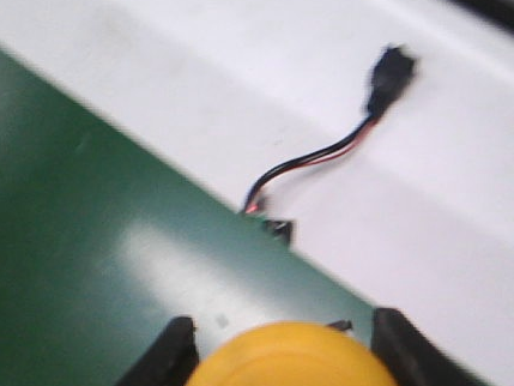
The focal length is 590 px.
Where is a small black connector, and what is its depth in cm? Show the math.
Pixel: (394, 68)
Edges: (368, 112), (405, 54)
Size in pixels = √((405 - 368)² + (112 - 54)²) = 69 px
True size ≈ 3.7 cm
Distance = focal length · true size / size in pixels = 590 · 3.7 / 69 = 31.6 cm
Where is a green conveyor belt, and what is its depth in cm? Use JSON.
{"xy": [56, 242], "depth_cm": 24.7}
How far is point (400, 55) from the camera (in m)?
0.32
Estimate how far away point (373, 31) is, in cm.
34.6
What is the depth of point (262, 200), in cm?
31.6
